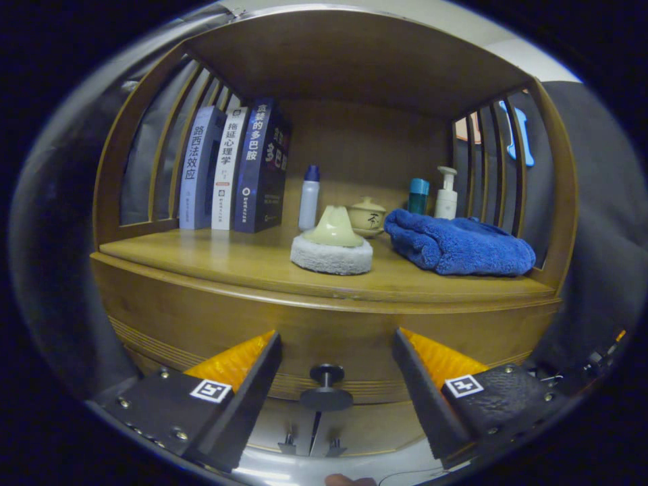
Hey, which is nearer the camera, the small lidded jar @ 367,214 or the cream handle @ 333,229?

the cream handle

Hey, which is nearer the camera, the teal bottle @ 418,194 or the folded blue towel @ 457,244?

the folded blue towel

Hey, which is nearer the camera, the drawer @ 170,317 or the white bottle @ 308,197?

the drawer

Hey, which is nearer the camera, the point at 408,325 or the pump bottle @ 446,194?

the point at 408,325

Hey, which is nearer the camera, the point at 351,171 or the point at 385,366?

the point at 385,366

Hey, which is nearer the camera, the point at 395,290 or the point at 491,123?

the point at 395,290

